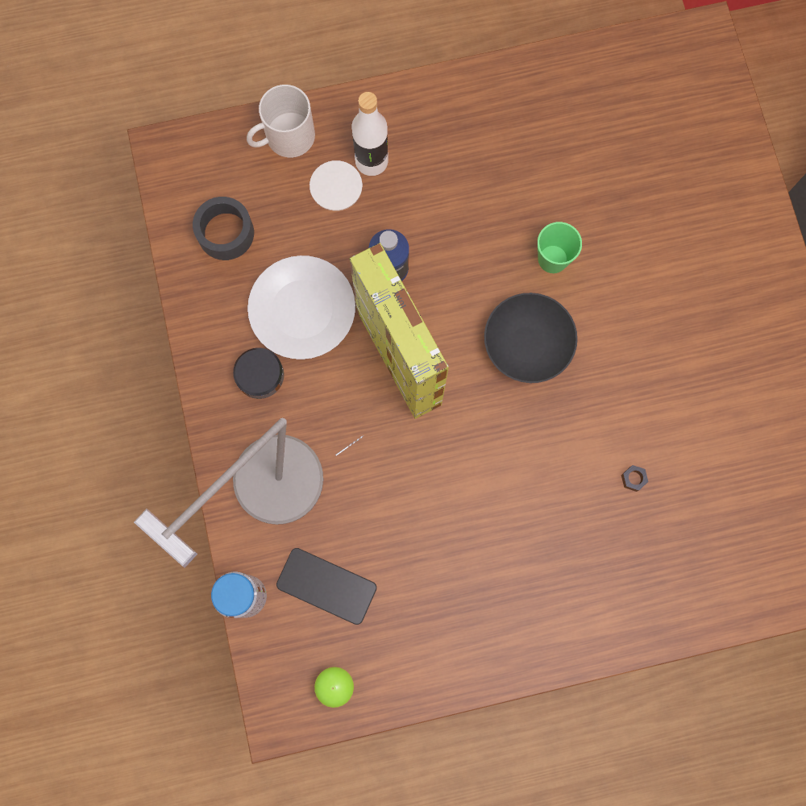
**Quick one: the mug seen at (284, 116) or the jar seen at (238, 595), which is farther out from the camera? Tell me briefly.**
The mug is further away.

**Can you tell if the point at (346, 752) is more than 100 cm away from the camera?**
yes

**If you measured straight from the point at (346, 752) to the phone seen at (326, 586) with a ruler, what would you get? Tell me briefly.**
Roughly 87 cm.

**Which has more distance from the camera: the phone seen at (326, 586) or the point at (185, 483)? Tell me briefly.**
The point at (185, 483) is farther.

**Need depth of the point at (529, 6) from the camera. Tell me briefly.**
286 cm or so.

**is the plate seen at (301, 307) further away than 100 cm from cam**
yes

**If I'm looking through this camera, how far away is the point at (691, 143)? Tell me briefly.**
195 cm from the camera.

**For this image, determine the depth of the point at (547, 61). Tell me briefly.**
198 cm from the camera.

